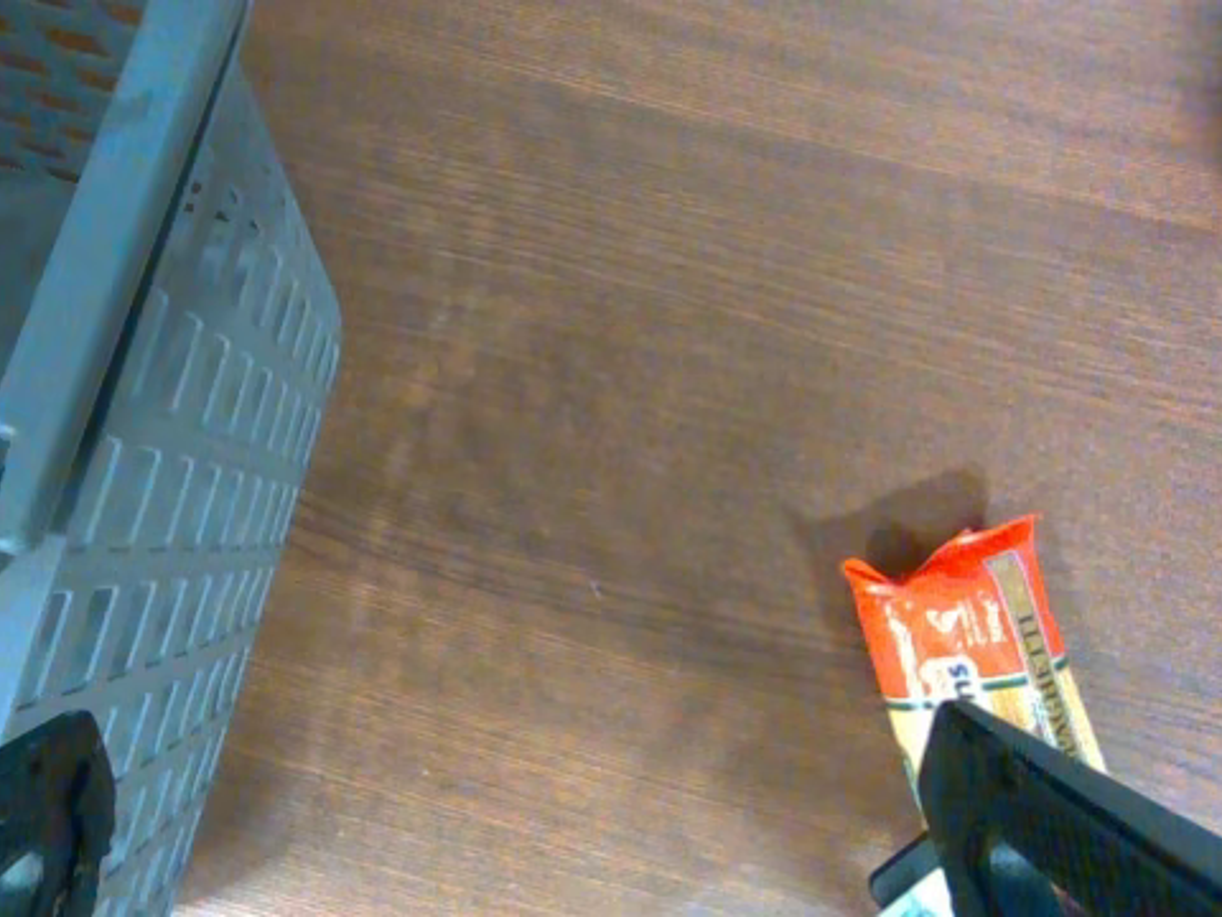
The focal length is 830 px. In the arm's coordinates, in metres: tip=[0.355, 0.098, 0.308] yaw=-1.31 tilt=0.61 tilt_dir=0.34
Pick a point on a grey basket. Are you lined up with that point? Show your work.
Grey basket: pixel (24, 449)
Spot straight below the gripper: (555, 626)
Gap right in the image ~ -0.087 m
Gap up in the image ~ 0.042 m
Image right, in the arm's axes = (cos(yaw), sin(yaw)) = (cos(-1.31), sin(-1.31)) = (0.258, -0.966)
Image up, in the arm's axes = (-sin(yaw), cos(yaw)) = (0.966, 0.258)
Move = gap right * image right + gap up * image up = -0.087 * (0.258, -0.966) + 0.042 * (0.966, 0.258) = (0.018, 0.095) m
New position = tip + move = (0.355, 0.098) + (0.018, 0.095) = (0.373, 0.193) m
Distance to move = sqrt(0.018**2 + 0.095**2) = 0.097 m
Lined up (within 0.02 m)? 0.097 >= 0.02, so no
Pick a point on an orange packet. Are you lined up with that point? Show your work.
Orange packet: pixel (963, 638)
Spot straight below the gripper: (555, 626)
Gap right in the image ~ 0.184 m
Gap up in the image ~ -0.002 m
Image right, in the arm's axes = (cos(yaw), sin(yaw)) = (cos(-1.31), sin(-1.31)) = (0.258, -0.966)
Image up, in the arm's axes = (-sin(yaw), cos(yaw)) = (0.966, 0.258)
Move = gap right * image right + gap up * image up = 0.184 * (0.258, -0.966) + (-0.002) * (0.966, 0.258) = (0.046, -0.178) m
New position = tip + move = (0.355, 0.098) + (0.046, -0.178) = (0.401, -0.080) m
Distance to move = sqrt(0.046**2 + (-0.178)**2) = 0.184 m
Lined up (within 0.02 m)? 0.184 >= 0.02, so no
